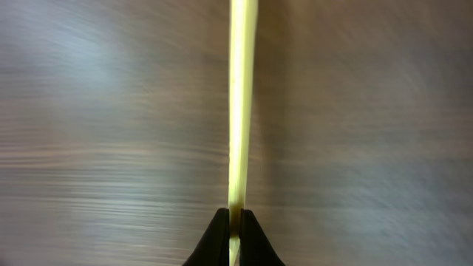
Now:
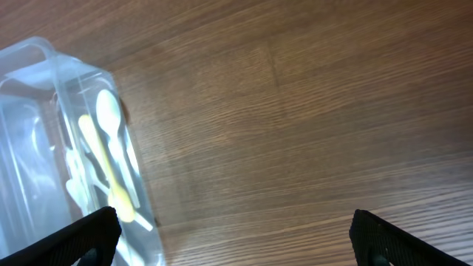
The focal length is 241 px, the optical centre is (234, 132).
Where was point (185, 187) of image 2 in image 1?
[66, 222]
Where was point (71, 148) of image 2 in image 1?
out of view
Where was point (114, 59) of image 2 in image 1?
out of view
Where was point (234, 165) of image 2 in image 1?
[172, 210]
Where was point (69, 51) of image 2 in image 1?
out of view
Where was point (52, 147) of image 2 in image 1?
out of view
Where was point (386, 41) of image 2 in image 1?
out of view
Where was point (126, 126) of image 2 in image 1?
out of view
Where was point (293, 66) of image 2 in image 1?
[374, 29]
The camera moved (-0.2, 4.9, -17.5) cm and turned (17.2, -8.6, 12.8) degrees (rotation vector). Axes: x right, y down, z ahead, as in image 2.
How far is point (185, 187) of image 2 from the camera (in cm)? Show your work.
In image 1: (66, 222)
Lens distortion: small
Without the rotation = (66, 222) rotated by (-17.2, 8.6, -12.8) degrees = (122, 342)
Shift in y = 342 - 187 = 155 px
Pixels from centre = 342 - 132 = 210 px
Depth = (focal length × move down - pixels from centre × move ahead) / shift = (241 × 4.9 - 210 × (-17.5)) / 155 = (1180.9 - (-3675)) / 155 = 4855.9 / 155 = 31.3 cm
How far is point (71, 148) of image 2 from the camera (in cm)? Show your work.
In image 1: out of view, so can't triangulate
Estimated depth ≈ 34.6 cm
